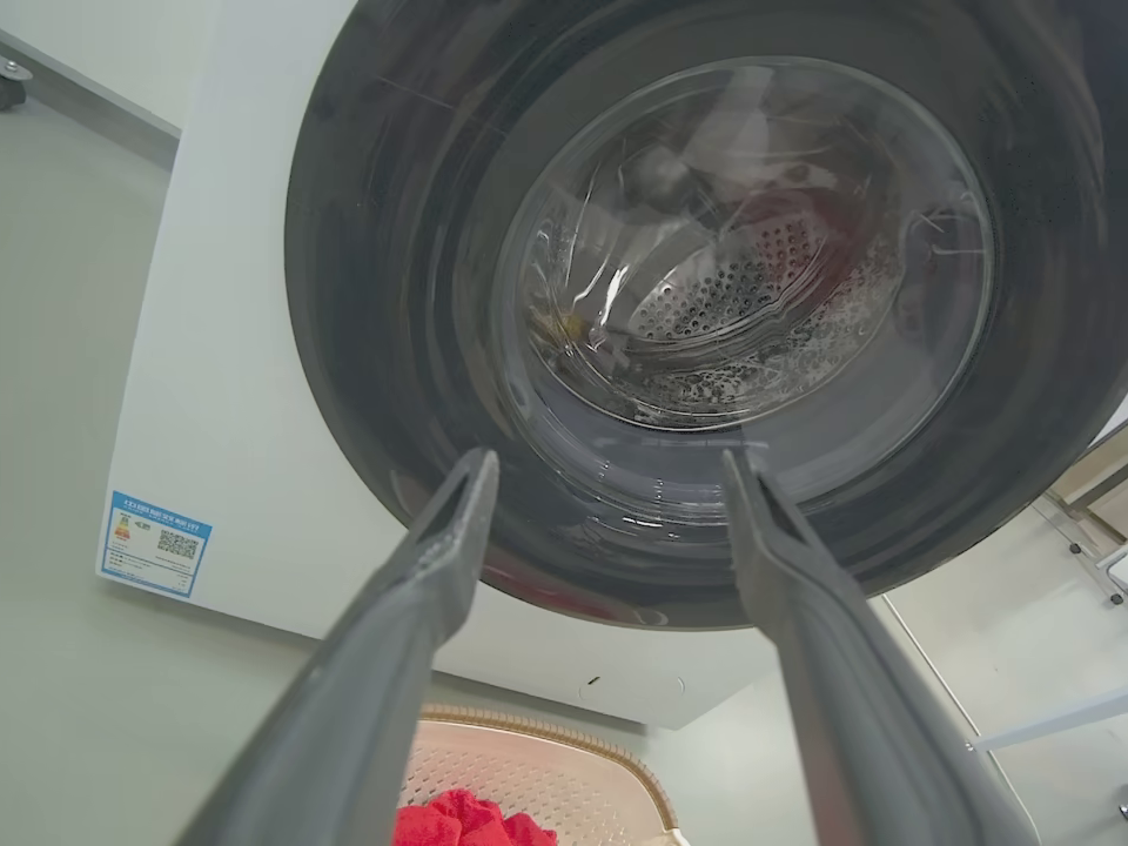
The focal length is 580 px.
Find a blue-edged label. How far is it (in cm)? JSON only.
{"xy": [156, 538], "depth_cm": 46.1}
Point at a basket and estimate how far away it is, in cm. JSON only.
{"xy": [537, 767], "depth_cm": 49.2}
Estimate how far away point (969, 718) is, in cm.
118.8
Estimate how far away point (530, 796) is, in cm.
50.5
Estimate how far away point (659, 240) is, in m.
0.344
